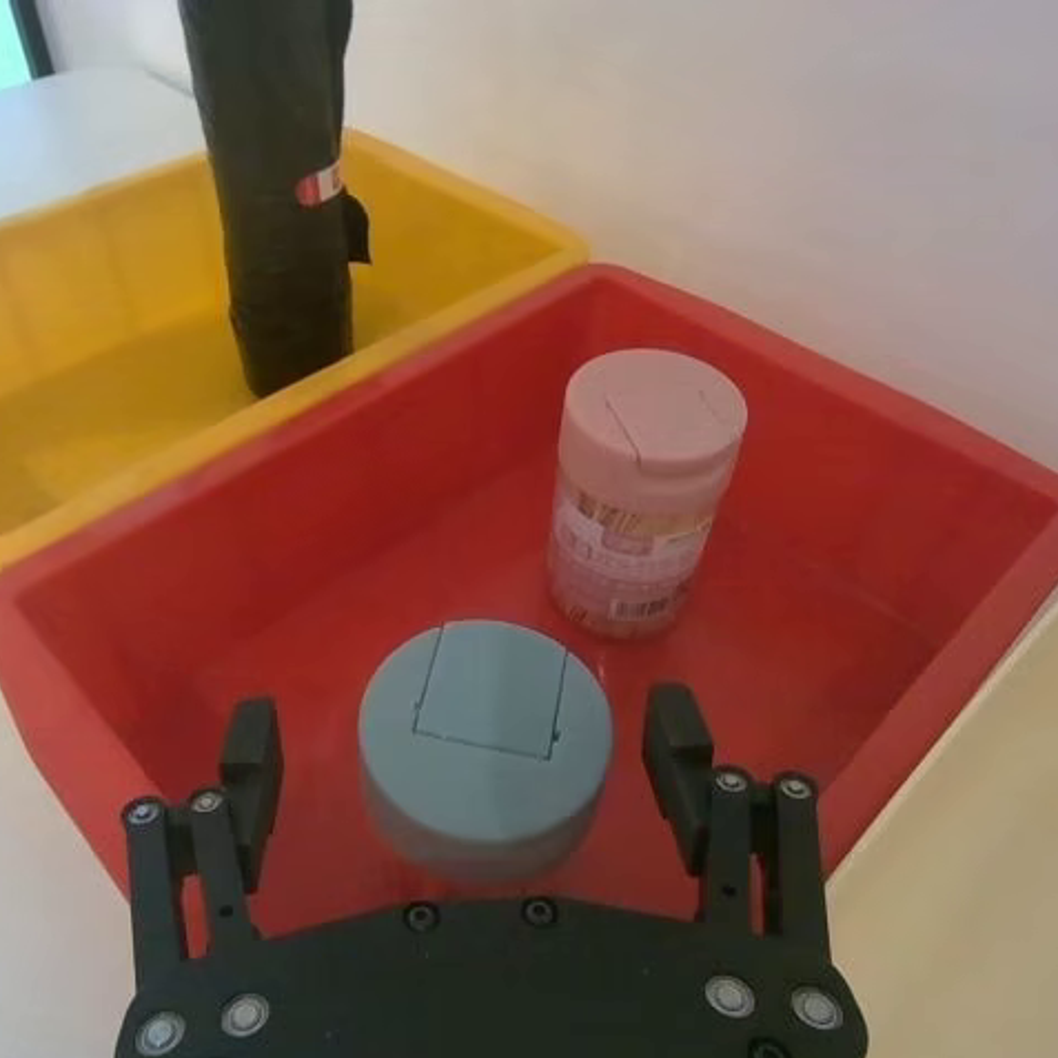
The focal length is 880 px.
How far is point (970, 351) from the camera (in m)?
0.30
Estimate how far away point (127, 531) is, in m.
0.22
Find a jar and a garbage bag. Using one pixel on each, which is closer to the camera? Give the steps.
Jar: pixel (653, 422), depth ~ 22.9 cm
Garbage bag: pixel (267, 56), depth ~ 26.3 cm
Depths: 22.9 < 26.3
Answer: jar
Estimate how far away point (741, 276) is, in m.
0.35
